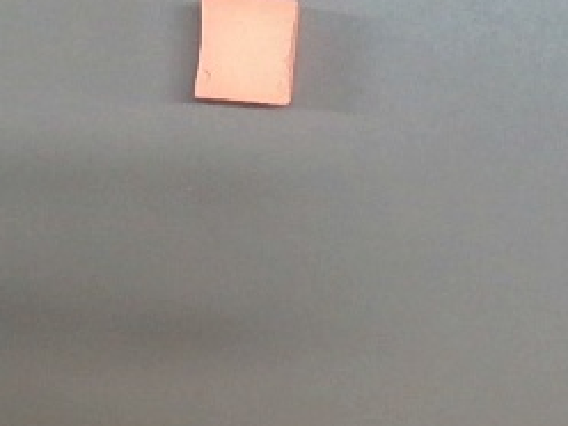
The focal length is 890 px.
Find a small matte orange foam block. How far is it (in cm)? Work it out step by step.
Pixel: (250, 33)
Endpoints: (200, 46), (294, 53)
Apparent size = sqrt((294 - 200)^2 + (53 - 46)^2) = 94 px
Physical size: about 5.8 cm
Depth = focal length * physical size / apparent size = 890 * 5.8 / 94 = 54.9 cm
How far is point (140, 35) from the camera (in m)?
0.602
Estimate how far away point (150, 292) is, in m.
0.656
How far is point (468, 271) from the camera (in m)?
0.642
